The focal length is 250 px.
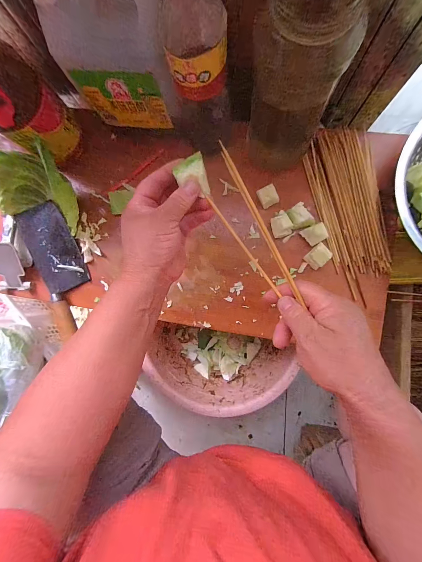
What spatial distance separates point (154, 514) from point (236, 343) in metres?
0.507

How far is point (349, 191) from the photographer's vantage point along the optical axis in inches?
16.96

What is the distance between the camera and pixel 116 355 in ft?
0.830

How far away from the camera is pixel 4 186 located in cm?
44.2

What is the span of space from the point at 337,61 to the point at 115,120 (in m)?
0.353

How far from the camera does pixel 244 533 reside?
198 millimetres

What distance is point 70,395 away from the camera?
9.21 inches

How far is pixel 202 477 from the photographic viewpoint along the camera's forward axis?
0.853 feet

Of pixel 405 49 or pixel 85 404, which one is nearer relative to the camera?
pixel 85 404

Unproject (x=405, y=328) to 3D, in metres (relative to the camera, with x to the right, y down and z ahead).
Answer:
(0.375, 0.092, 0.486)

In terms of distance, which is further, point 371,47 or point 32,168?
point 32,168

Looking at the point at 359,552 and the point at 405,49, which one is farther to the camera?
the point at 405,49

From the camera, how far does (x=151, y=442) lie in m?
0.360

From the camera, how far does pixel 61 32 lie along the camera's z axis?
1.018 ft

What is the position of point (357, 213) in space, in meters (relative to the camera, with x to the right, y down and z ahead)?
(0.250, -0.116, 0.430)

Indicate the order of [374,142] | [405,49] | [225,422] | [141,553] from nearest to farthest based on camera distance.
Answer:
[141,553], [405,49], [374,142], [225,422]

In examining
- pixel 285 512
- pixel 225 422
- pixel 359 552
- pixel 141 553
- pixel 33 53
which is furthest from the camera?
pixel 225 422

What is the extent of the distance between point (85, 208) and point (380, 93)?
555 mm

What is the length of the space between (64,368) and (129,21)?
401mm

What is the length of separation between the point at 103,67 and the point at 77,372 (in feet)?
1.292

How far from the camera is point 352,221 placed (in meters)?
0.433

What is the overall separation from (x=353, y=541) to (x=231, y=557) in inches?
4.23

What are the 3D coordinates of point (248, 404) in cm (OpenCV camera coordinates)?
(8.1, 26.6, 54.3)
